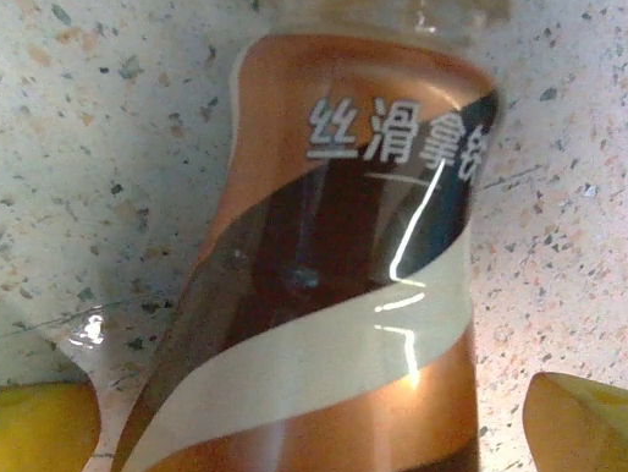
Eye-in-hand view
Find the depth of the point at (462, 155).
6.1 cm.
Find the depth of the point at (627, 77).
11.1 cm.
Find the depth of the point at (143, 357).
9.1 cm.
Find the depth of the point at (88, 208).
7.7 cm.
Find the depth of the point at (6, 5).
6.2 cm.
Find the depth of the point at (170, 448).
6.0 cm.
